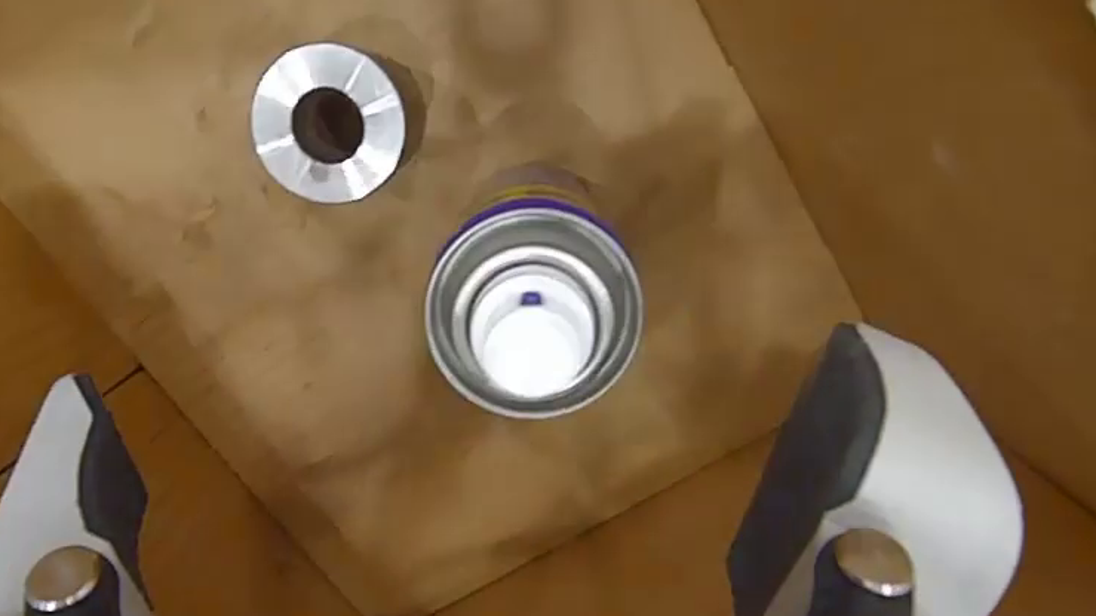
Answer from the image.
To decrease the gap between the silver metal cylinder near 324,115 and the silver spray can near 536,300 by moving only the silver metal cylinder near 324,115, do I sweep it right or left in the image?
right
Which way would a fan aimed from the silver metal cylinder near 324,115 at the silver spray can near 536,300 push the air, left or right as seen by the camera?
right
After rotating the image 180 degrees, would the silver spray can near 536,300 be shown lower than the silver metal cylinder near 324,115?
no
